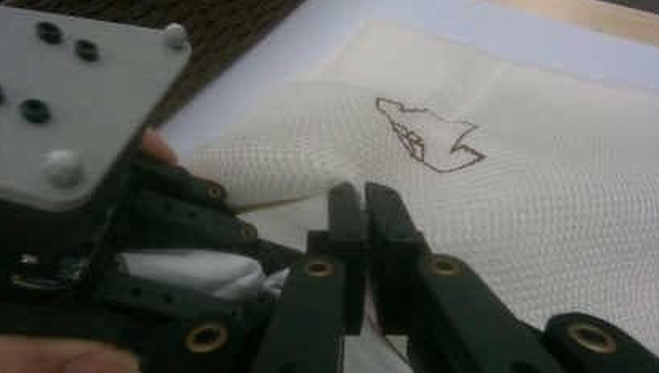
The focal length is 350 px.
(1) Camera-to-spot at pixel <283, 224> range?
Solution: 0.15 meters
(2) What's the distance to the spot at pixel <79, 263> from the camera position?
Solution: 0.10 meters
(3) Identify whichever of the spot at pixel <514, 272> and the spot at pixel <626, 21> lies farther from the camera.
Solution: the spot at pixel <626, 21>
